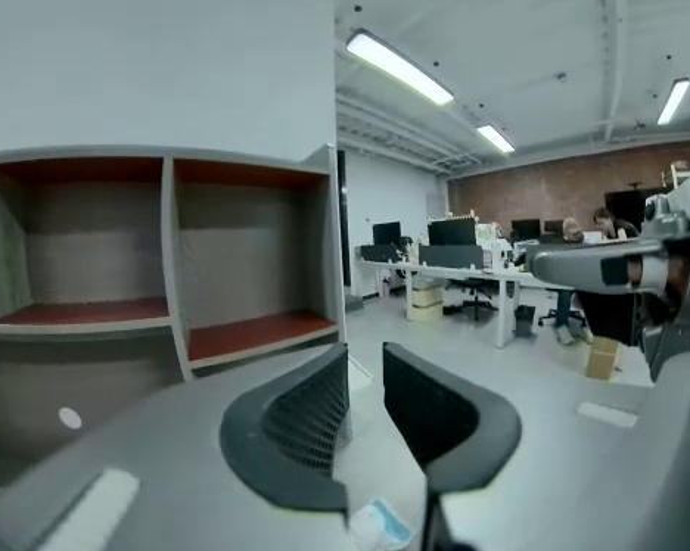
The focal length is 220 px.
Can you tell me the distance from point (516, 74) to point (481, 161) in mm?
3120

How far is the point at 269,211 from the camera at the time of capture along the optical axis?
41.5 cm

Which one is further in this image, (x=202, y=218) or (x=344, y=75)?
(x=344, y=75)

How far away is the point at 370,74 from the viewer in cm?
176.3

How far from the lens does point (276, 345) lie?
0.339 meters

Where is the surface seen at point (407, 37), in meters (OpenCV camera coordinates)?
(0.524, -2.081, 1.229)

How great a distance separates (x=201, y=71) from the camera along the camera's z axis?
11.28 inches

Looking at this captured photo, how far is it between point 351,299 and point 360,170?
235.5 centimetres

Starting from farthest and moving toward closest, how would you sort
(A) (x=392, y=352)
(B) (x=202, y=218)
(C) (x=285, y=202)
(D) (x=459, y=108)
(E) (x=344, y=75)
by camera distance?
(D) (x=459, y=108) → (E) (x=344, y=75) → (C) (x=285, y=202) → (B) (x=202, y=218) → (A) (x=392, y=352)

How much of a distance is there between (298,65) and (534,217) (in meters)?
5.387

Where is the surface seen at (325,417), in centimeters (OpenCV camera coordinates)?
(-0.9, 6.3, 9.3)

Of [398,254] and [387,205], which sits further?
[387,205]

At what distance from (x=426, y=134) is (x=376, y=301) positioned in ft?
9.972

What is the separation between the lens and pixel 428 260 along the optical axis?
2587 mm

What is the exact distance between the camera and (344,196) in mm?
3680

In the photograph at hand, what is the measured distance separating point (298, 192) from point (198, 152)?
0.225m

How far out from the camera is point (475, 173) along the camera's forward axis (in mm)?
4436

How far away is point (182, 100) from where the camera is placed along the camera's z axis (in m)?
0.286

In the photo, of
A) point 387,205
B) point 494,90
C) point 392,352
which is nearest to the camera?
point 392,352

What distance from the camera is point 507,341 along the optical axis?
2.038 metres

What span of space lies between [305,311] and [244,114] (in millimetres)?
428

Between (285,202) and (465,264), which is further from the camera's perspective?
(465,264)

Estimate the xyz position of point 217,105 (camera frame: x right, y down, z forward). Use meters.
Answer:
(-0.258, -0.317, 0.324)
